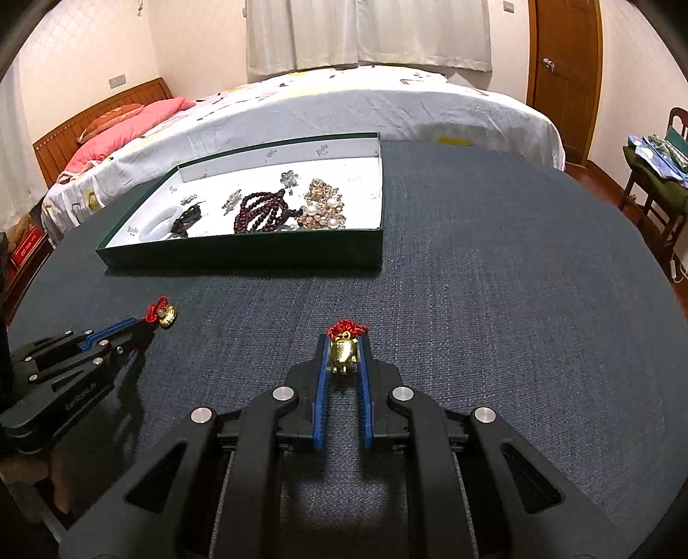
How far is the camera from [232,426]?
0.066m

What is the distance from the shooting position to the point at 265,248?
186 mm

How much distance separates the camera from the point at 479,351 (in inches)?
5.45

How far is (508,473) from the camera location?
41 millimetres

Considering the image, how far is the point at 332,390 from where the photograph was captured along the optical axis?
13.4cm

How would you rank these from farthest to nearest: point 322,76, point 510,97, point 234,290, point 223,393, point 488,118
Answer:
point 322,76 > point 510,97 > point 488,118 > point 234,290 > point 223,393

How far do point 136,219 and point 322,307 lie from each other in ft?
1.027

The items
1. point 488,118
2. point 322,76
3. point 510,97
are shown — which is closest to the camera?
point 488,118

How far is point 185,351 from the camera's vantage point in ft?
0.517

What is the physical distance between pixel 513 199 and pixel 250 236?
278 mm

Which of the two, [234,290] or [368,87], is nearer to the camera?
[234,290]

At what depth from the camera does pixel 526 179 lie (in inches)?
11.50

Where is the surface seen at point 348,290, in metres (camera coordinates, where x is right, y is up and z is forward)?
(0.003, -0.009, 0.182)

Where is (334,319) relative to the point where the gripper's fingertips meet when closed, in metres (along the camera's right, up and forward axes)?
(-0.007, 0.010, 0.037)

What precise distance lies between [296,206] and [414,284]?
14.6 cm

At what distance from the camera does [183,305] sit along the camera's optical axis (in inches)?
7.36

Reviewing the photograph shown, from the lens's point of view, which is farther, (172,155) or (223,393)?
(172,155)

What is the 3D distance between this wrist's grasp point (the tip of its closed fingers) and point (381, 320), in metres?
0.041

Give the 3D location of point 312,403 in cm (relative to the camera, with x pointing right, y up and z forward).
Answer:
(-1.0, -3.9, 7.6)

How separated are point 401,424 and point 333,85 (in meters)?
0.697

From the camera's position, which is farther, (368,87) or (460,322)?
(368,87)

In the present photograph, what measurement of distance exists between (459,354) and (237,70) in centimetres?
222.8

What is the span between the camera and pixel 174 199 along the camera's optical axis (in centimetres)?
33.4

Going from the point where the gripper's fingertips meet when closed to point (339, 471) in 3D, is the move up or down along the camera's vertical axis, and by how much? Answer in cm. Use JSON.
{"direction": "down", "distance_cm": 5.8}

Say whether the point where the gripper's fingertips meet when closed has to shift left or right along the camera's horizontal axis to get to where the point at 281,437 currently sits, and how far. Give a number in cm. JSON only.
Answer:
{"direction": "left", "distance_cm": 1.8}

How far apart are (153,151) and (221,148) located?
0.244 meters

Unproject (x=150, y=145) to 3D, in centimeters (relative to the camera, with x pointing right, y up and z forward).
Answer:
(-52.7, 36.0, 51.1)
